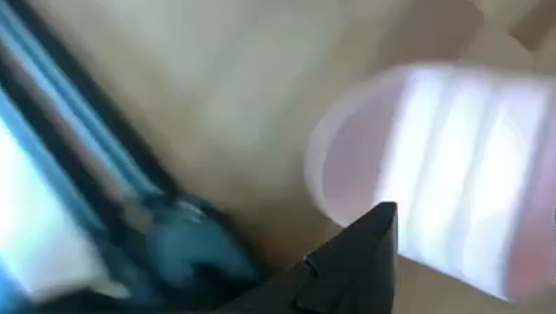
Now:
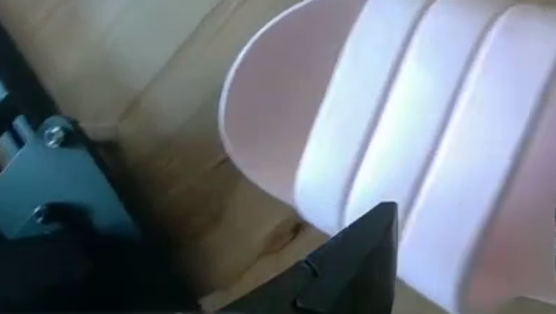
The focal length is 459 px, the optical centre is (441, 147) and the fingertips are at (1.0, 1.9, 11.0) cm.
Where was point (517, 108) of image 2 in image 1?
[521, 151]
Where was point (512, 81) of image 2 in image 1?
[516, 131]
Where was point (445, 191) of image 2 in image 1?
[477, 216]
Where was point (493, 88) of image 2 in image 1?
[502, 138]
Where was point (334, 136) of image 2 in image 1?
[395, 185]
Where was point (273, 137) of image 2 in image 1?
[355, 192]
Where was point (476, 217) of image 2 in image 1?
[504, 229]
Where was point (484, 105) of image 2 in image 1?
[498, 151]
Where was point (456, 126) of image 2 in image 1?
[480, 169]
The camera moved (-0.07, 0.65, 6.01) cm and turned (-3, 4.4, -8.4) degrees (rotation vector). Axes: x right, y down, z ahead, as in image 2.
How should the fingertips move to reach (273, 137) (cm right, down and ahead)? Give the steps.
In image 1: (355, 192)
Lens distortion: small
Without the rotation = (355, 192) rotated by (3, -4.4, 8.4) degrees = (314, 153)
Shift in x = 314 - 273 = 41 px
Pixels from centre = 314 - 441 = -127 px
Depth = (focal length · move right - pixels from centre · move ahead) / shift = (459 · (-0.07) - (-127) · 6.01) / 41 = (-32.13 - (-763.27)) / 41 = 731.14 / 41 = 17.8 cm
Right of the camera = (x - centre x) · depth / focal length = (273 - 441) · 17.8 / 459 = -6.5 cm
Down from the camera = (y - centre y) · depth / focal length = (137 - 147) · 17.8 / 459 = -0.4 cm
From the fingertips = (right, down, depth) - fingertips = (-6.5, -0.4, 17.8) - (1.0, 1.9, 11.0) = (-7.5, -2.3, 6.8) cm
Would closing now pinch that exact spot? no
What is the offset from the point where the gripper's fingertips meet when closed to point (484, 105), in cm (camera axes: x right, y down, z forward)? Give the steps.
In image 1: (498, 151)
Lens distortion: small
Without the rotation = (498, 151) rotated by (3, -4.4, 8.4) degrees = (463, 133)
Shift in y = 133 - 105 = 28 px
Pixels from centre = 133 - 147 = -14 px
Depth = (focal length · move down - pixels from centre · move ahead) / shift = (459 · 0.65 - (-14) · 6.01) / 28 = (298.35 - (-84.14)) / 28 = 382.49 / 28 = 13.7 cm
Right of the camera = (x - centre x) · depth / focal length = (484 - 441) · 13.7 / 459 = 1.3 cm
Down from the camera = (y - centre y) · depth / focal length = (105 - 147) · 13.7 / 459 = -1.3 cm
From the fingertips = (right, down, depth) - fingertips = (1.3, -1.3, 13.7) - (1.0, 1.9, 11.0) = (0.3, -3.2, 2.7) cm
Would closing now pinch that exact spot? no
